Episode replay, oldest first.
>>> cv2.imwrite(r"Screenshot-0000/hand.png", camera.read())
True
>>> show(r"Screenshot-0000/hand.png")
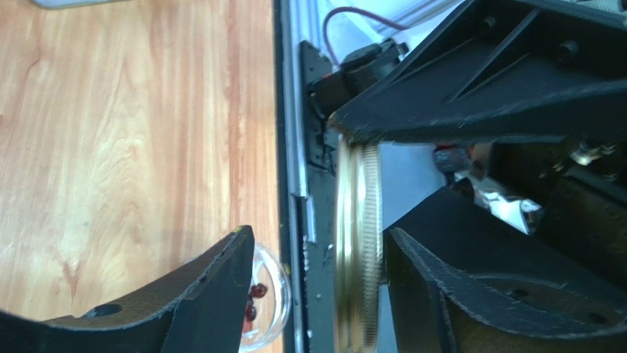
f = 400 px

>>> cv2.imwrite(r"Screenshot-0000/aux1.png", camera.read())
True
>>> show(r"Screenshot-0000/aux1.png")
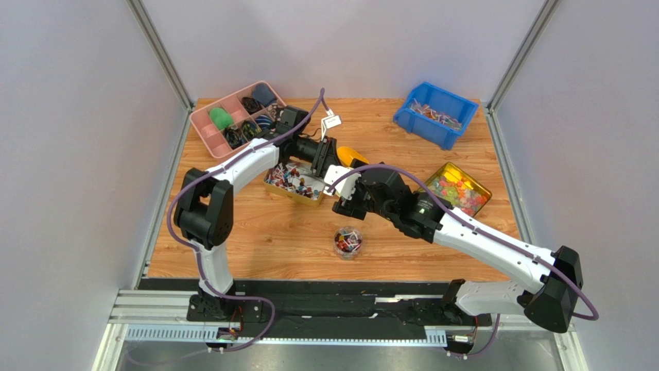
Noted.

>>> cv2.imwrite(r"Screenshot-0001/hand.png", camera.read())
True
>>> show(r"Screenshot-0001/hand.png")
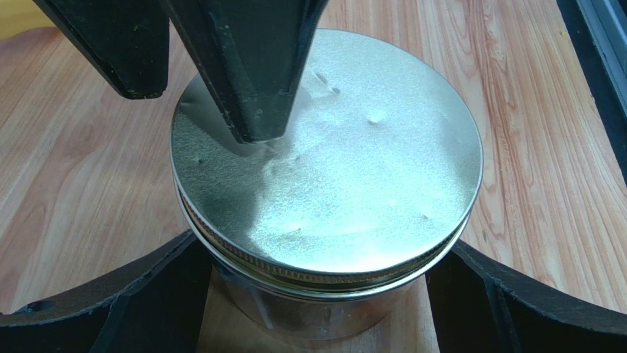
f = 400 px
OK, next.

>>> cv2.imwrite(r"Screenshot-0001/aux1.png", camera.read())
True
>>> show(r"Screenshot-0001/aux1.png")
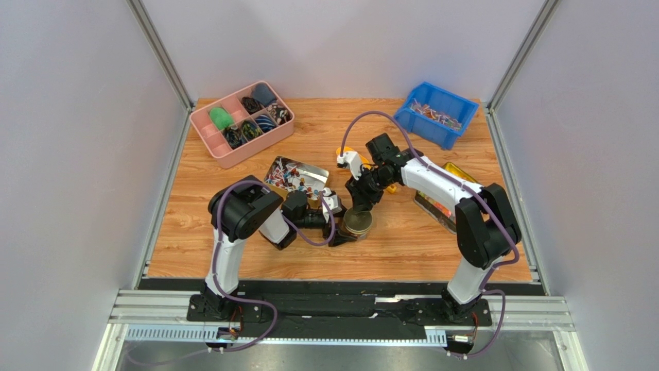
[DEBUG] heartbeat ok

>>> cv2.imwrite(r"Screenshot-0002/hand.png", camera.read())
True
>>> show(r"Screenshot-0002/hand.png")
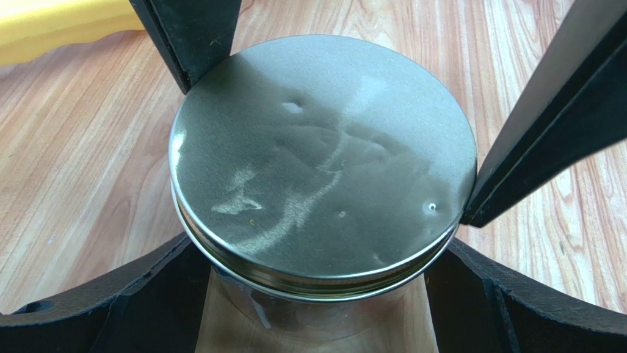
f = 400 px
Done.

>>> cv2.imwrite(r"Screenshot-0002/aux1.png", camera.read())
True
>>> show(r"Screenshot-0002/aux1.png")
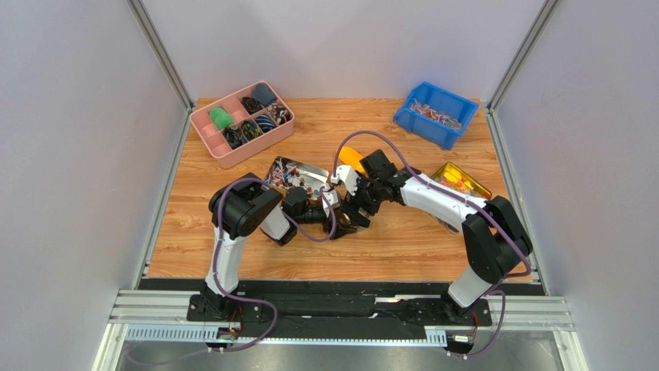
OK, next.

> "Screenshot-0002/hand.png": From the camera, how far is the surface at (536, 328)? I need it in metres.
The camera depth at the surface at (536, 328) is 0.07m.
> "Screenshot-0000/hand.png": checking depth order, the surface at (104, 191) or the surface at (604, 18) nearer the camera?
For the surface at (104, 191) versus the surface at (604, 18), closer to the camera is the surface at (604, 18).
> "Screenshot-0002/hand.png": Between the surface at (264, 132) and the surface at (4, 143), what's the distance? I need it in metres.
In the real scene, the surface at (264, 132) and the surface at (4, 143) are separated by 0.15m, point to point.
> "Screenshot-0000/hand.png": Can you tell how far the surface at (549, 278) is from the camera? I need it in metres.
The surface at (549, 278) lies at roughly 0.17m from the camera.
